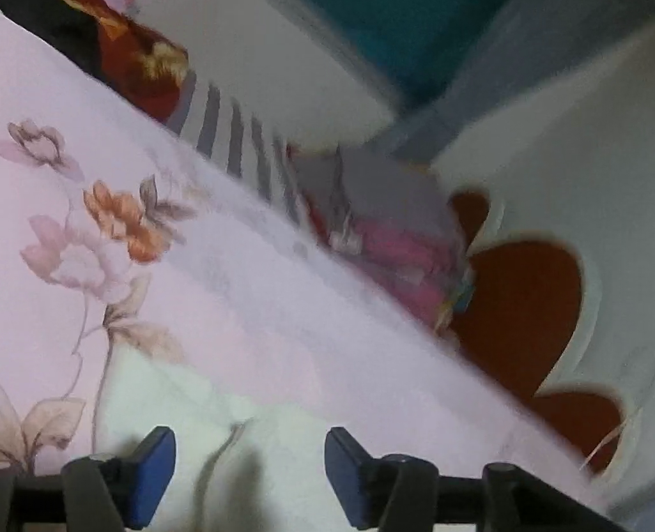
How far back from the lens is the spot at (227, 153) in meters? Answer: 1.23m.
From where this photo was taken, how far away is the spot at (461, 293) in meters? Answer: 1.52m.
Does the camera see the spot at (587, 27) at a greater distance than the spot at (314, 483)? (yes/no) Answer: Yes.
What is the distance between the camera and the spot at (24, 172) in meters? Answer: 0.19m.
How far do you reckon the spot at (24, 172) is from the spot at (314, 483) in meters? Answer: 0.21m.
